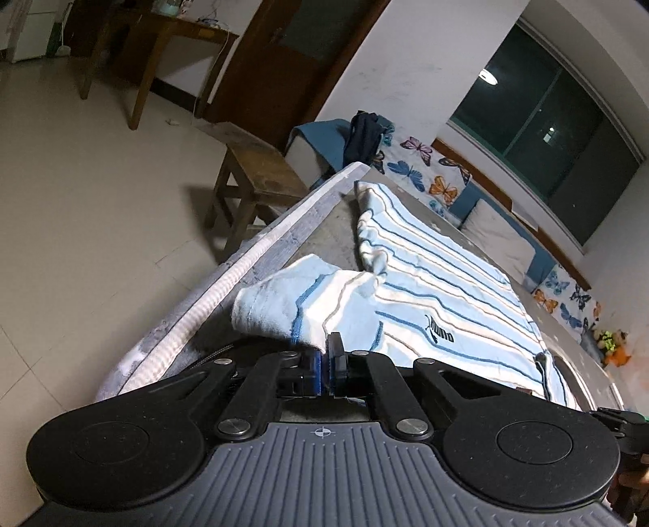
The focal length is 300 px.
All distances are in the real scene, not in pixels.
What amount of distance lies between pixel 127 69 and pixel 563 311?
14.586ft

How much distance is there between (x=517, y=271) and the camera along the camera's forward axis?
1.76m

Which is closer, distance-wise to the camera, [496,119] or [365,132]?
[365,132]

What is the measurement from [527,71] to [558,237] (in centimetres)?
163.9

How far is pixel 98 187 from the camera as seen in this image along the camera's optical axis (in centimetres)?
111.4

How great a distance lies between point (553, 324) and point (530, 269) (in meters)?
1.56

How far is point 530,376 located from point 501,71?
2.85 m

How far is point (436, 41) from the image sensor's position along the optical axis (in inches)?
60.59

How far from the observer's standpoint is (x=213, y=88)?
2.09 metres

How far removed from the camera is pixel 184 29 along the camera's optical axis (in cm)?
132.2

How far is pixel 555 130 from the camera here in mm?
2037

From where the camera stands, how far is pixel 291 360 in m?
0.11

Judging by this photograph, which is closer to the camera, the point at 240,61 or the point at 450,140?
the point at 240,61

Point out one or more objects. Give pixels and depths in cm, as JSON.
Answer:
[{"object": "shirt sleeve", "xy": [284, 306], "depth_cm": 15.7}]

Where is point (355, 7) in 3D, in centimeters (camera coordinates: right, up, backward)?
(25.3, 203.8, -172.7)

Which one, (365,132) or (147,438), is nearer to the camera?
(147,438)

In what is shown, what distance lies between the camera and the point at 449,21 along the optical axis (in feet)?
4.69

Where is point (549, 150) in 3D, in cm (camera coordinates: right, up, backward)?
(217.6, 111.8, -215.4)
